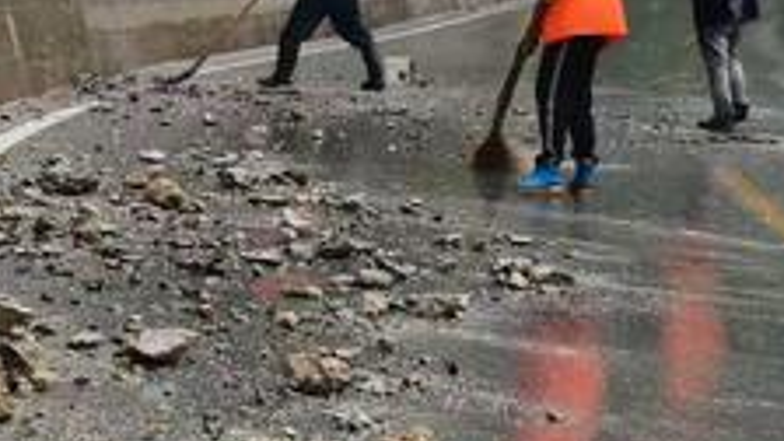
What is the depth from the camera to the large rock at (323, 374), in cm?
784.0
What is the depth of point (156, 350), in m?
8.180
